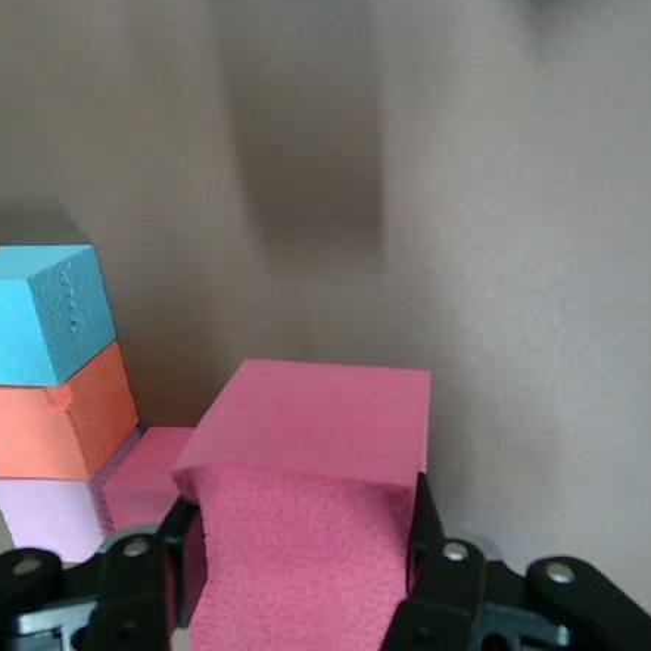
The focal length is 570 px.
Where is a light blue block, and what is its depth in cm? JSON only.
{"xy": [19, 312], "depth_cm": 27.5}
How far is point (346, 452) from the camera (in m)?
0.133
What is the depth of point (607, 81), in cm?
25.0
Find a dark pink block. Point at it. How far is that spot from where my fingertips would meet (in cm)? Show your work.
Where the fingertips would meet: at (310, 519), depth ≈ 16.4 cm
Dark pink block: at (301, 466), depth ≈ 12.9 cm
Ahead = object depth - fingertip depth = 12.9 - 16.4 = -3.5 cm
Right of the fingertips ≈ 0.0 cm
Down from the fingertips ≈ -2.6 cm
Distance = √(ahead² + right² + down²) = √((-3.5)² + 0.0² + (-2.6)²) = 4.4 cm
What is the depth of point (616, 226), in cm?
27.3
